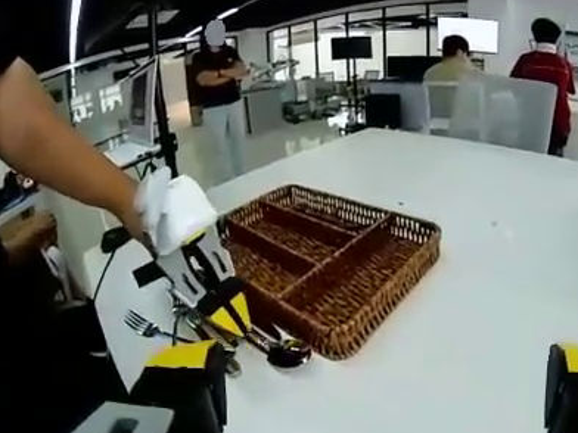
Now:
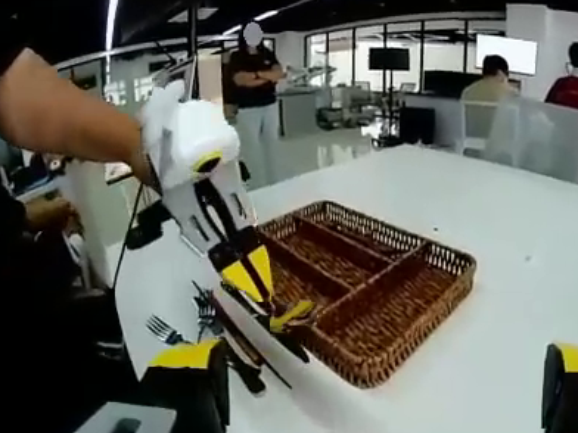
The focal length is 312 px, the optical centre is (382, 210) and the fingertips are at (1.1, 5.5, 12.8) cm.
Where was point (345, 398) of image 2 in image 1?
[316, 368]
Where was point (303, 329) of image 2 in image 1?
[271, 304]
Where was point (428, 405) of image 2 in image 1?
[400, 370]
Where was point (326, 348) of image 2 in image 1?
[295, 321]
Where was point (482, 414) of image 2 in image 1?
[457, 376]
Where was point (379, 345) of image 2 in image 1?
[348, 316]
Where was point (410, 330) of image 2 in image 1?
[376, 297]
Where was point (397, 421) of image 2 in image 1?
[369, 388]
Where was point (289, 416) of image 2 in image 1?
[263, 388]
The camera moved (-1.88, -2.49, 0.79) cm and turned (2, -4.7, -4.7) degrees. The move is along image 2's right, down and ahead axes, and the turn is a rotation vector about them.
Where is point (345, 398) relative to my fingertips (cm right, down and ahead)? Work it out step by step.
Same point in image 1: (316, 368)
Lens distortion: too large to triangulate
Estimated depth ≈ 29.3 cm
Right of the camera ≈ -4.0 cm
Down from the camera ≈ 20.5 cm
Offset = (right, down, depth) − fingertips = (-4.0, 20.5, 29.3) − (1.1, 5.5, 12.8) = (-5.1, 15.0, 16.5) cm
If I closed now, would that point be between the fingertips? no
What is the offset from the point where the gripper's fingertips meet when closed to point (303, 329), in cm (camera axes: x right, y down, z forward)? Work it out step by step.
Same point in image 1: (271, 304)
Lens distortion: too large to triangulate
Estimated depth ≈ 34.2 cm
Right of the camera ≈ -9.4 cm
Down from the camera ≈ 14.1 cm
Offset = (right, down, depth) − fingertips = (-9.4, 14.1, 34.2) − (1.1, 5.5, 12.8) = (-10.5, 8.6, 21.4) cm
If I closed now, would that point be between the fingertips? no
